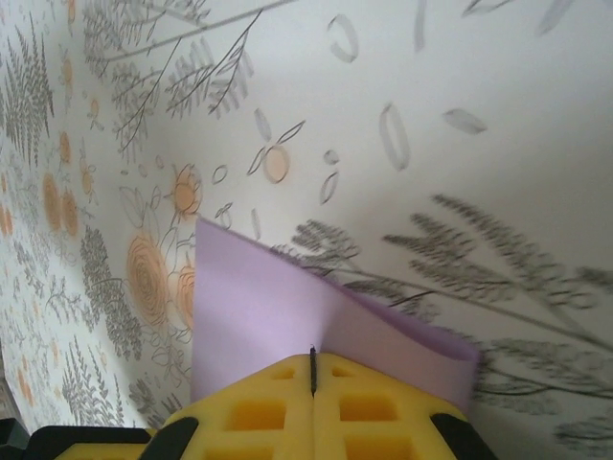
### Does the spot at pixel 179,191 appear deeper in the image than the spot at pixel 494,269?
Yes.

### How far apart, point to point, are the spot at pixel 37,420 and the spot at pixel 332,388? No need to be exact. Spell it out.
Forty-eight centimetres.

### Tell me the distance from the viewpoint to the spot at pixel 372,27. No need to be exact. Spell it out.
Seven centimetres.

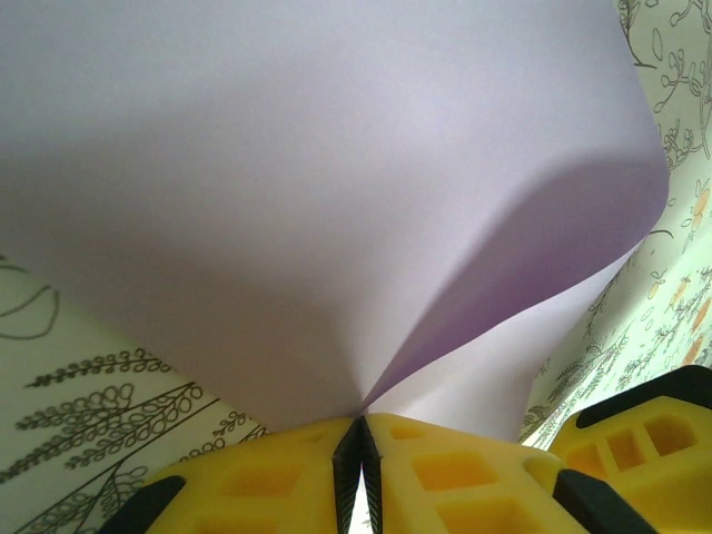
### Does the spot at pixel 606,432 appear deeper in the image than the spot at pixel 534,80?
Yes.

### How far apart, point to point, are the spot at pixel 510,229 and the spot at pixel 316,85? No need to be exact. Spell it out.
Six centimetres.

### Tell me the distance from the viewpoint to the spot at pixel 316,85. No need to be exact. Spell it out.
Six centimetres.

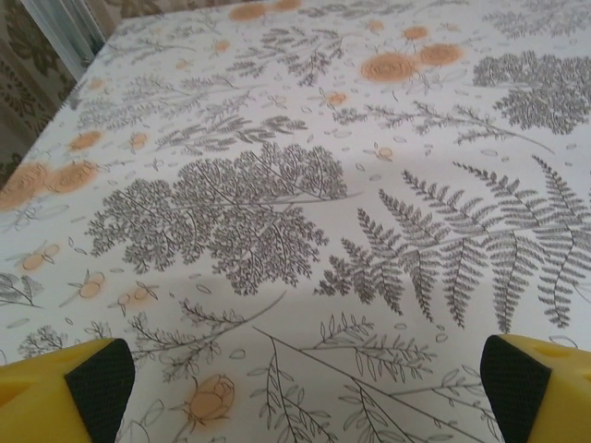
### Does the spot at pixel 523,182 appear deeper in the image than the spot at pixel 259,131?
No.

### How far apart, point to point, are the spot at pixel 259,131 and the spot at pixel 259,76? No need to be exact. Spell it out.
Seven centimetres.

### Tell me the distance from the viewpoint to the spot at pixel 259,76. No need to be exact. Spell it out.
Twenty-nine centimetres.

